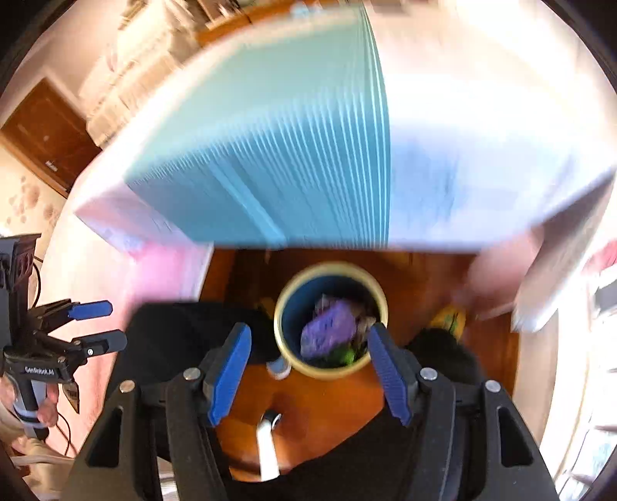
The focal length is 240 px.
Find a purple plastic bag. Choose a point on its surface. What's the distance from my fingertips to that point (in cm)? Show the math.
Where the fingertips would meet: at (311, 329), depth ≈ 12.9 cm
Purple plastic bag: at (331, 329), depth ≈ 52.5 cm
Forward = object depth - fingertip depth = 52.5 - 12.9 = 39.6 cm
Right of the fingertips ≈ 4.8 cm
Down from the fingertips ≈ 11.2 cm
Distance = √(forward² + right² + down²) = √(39.6² + 4.8² + 11.2²) = 41.4 cm
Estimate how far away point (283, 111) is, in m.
0.113
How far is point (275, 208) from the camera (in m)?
0.189
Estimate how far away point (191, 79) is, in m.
0.252
